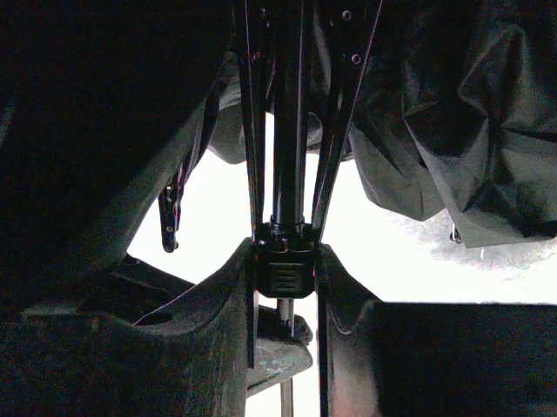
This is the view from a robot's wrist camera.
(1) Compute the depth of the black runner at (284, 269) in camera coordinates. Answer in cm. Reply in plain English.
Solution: The black runner at (284, 269) has a depth from the camera of 11.6 cm.
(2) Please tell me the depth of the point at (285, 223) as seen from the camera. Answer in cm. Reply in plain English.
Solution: From the viewpoint of this photo, the point at (285, 223) is 12.6 cm away.
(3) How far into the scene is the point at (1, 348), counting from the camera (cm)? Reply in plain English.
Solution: The depth of the point at (1, 348) is 3.4 cm.
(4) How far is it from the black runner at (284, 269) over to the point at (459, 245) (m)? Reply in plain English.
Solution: The estimated distance from the point at (459, 245) to the black runner at (284, 269) is 0.167 m.
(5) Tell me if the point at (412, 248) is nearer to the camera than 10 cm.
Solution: No.
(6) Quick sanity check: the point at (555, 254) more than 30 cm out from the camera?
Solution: No.
